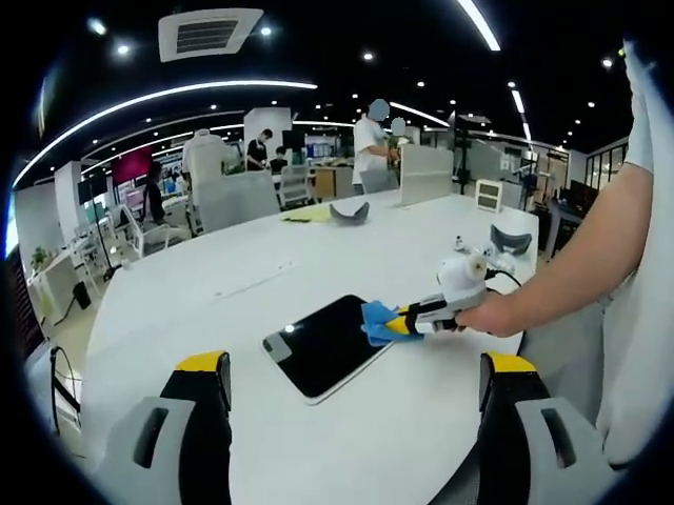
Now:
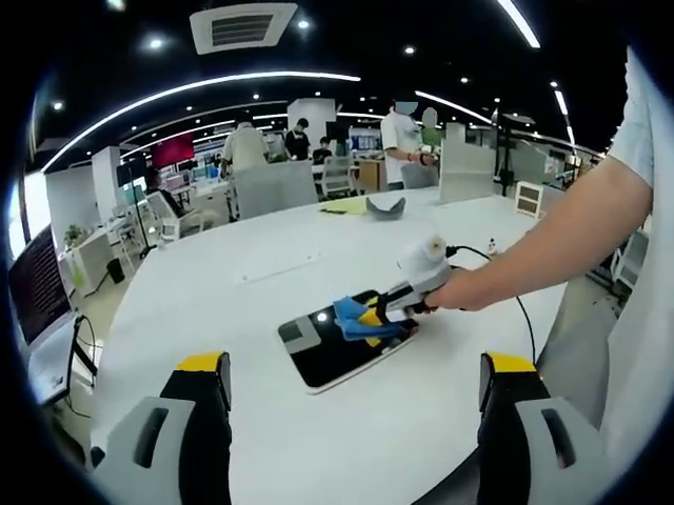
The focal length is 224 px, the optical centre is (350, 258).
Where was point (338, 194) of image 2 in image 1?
[296, 203]
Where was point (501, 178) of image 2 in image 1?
[459, 177]
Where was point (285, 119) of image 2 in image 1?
[241, 129]
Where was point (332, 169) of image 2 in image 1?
[289, 179]
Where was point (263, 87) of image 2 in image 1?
[222, 97]
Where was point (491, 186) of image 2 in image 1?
[449, 186]
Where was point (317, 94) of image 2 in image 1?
[273, 103]
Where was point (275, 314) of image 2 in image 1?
[256, 326]
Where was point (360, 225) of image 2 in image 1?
[327, 232]
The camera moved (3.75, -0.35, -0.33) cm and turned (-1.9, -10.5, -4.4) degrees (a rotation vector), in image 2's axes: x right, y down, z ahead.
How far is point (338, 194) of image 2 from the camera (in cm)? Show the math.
Match in image 1: (296, 203)
Lens distortion: small
Without the rotation = (296, 203) rotated by (1.9, 10.5, 4.4) degrees = (342, 194)
Shift in x = 342 − 338 = 4 px, too small to triangulate
Estimated depth ≈ 320.9 cm
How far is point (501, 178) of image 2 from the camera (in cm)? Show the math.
Match in image 1: (459, 177)
Lens distortion: too large to triangulate
Estimated depth ≈ 174.5 cm
